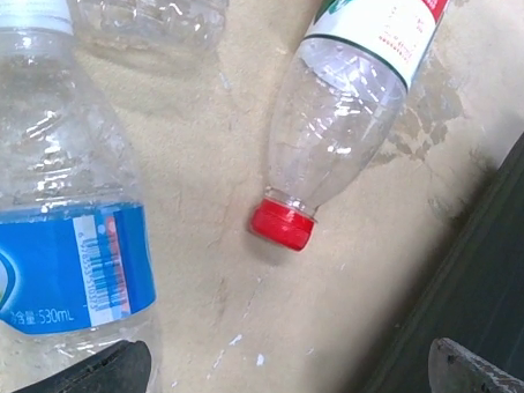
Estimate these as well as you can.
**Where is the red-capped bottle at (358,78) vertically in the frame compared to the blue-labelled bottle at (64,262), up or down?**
Up

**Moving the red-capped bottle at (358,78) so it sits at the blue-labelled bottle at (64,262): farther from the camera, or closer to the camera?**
Closer

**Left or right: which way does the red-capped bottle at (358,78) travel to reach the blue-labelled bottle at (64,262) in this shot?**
Left

